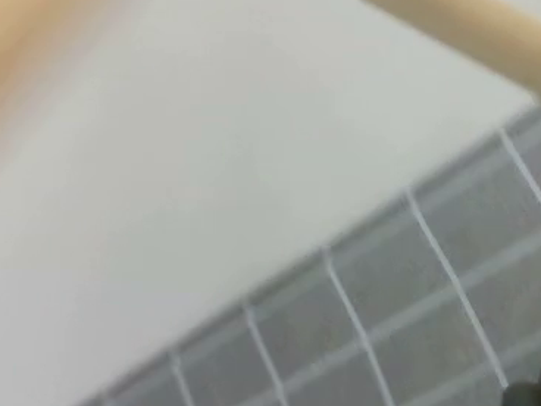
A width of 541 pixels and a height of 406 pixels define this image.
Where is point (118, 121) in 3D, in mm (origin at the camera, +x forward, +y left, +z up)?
(354, 60, 32)

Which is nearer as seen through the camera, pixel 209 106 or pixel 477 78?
pixel 209 106

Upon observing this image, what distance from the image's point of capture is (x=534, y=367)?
1.178 feet

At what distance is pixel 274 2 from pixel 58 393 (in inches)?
10.06

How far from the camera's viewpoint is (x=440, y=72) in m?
0.382

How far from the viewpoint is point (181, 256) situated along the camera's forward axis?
0.423 meters

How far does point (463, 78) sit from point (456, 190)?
0.179ft

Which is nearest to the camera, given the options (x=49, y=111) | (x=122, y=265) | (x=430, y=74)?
(x=49, y=111)

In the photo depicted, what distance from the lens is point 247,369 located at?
0.438m

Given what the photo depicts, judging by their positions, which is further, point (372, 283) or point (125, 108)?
point (372, 283)

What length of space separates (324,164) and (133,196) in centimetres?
8.7

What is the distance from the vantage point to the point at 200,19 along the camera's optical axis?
330 mm

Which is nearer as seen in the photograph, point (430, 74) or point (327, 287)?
point (430, 74)

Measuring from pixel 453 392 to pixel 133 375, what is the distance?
0.185 metres

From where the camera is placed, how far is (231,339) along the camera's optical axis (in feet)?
1.484

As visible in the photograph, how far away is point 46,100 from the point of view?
0.338 metres

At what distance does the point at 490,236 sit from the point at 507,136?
0.161ft

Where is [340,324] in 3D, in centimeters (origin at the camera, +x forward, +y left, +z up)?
(41.9, -3.3, -5.8)

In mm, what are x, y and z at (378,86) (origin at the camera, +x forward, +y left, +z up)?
(378, -45, 49)

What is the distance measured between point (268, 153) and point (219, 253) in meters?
0.065

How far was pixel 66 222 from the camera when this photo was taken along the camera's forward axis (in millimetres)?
387

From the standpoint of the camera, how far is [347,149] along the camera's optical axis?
40.0 cm

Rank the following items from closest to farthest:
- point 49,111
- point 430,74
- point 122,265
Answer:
point 49,111 < point 430,74 < point 122,265
